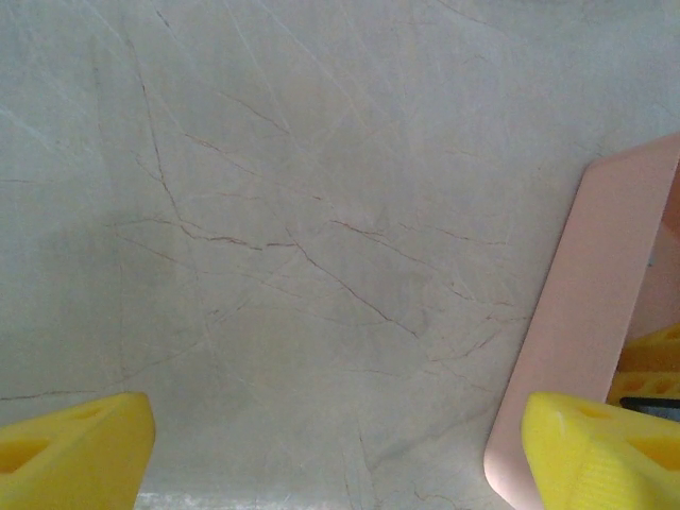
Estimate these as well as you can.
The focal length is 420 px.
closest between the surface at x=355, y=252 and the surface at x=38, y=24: the surface at x=38, y=24
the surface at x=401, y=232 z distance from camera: 16 cm
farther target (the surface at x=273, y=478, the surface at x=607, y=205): the surface at x=607, y=205
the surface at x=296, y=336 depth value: 14 cm
